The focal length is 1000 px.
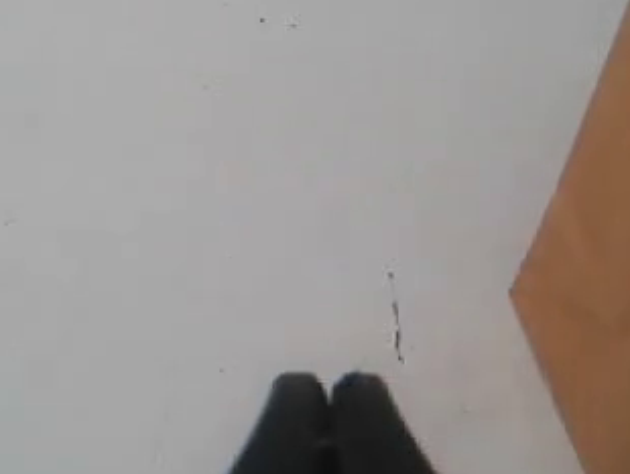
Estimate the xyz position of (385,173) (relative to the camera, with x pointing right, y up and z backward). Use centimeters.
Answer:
(3.3, 3.0, -46.6)

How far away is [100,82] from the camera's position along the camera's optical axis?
1.603ft

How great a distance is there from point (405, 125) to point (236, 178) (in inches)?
3.54

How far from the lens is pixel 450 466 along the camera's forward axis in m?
0.38

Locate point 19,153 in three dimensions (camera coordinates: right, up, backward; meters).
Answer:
(-0.135, 0.038, -0.456)

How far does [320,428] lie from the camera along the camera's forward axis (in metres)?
0.10

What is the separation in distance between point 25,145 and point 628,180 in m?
0.28

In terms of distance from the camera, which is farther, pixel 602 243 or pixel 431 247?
pixel 431 247

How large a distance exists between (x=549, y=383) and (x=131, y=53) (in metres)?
0.26

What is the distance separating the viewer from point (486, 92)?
19.89 inches

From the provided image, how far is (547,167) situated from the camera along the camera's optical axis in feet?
1.56

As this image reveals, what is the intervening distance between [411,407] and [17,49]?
0.27 m

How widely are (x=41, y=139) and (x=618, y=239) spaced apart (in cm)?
27.0

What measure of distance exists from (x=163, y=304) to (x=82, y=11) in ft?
0.63

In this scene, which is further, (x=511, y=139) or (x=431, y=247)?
(x=511, y=139)

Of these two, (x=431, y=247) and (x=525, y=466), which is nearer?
(x=525, y=466)

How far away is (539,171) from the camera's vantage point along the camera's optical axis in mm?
474

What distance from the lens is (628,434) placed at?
336 mm

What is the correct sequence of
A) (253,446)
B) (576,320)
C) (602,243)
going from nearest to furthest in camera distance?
(253,446), (602,243), (576,320)

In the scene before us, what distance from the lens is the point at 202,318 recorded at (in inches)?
16.12

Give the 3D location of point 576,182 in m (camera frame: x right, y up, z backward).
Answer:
(0.090, 0.019, -0.345)

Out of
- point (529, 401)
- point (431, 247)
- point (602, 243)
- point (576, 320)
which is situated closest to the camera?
point (602, 243)

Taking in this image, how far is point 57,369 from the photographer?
0.39 m
